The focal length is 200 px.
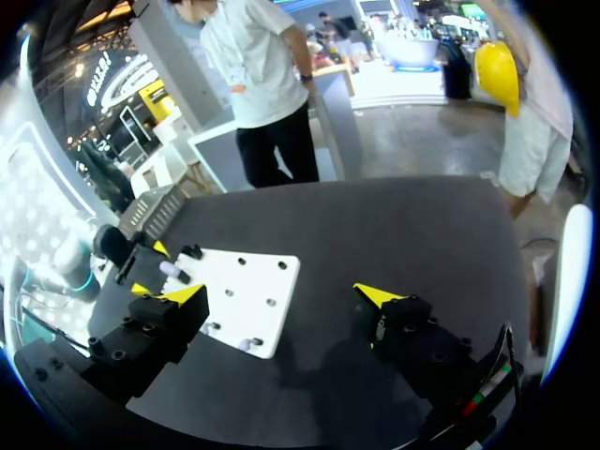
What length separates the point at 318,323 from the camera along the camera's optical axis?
226 millimetres

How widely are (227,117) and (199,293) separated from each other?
1.382 metres

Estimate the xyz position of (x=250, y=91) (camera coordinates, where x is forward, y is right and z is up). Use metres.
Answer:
(0.668, -0.151, 0.512)

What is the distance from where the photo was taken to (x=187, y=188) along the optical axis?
2.142 metres

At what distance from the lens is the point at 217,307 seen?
29.3cm

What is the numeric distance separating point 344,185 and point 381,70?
3.673 metres

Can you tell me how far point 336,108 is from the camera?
39.95 inches

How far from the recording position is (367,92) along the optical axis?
219.4 cm

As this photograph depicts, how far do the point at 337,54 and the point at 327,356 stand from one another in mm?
3457

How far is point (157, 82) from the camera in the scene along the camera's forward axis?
366.0 cm

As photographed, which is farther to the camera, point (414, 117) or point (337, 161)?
point (414, 117)

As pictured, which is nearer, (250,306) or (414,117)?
(250,306)

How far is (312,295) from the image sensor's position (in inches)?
10.08

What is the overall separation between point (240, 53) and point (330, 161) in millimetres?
813

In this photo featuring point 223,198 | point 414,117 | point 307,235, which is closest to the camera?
point 307,235

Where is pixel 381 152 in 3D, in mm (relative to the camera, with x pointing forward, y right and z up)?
(1489, 785, 565)

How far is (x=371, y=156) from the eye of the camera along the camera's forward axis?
4.926 feet
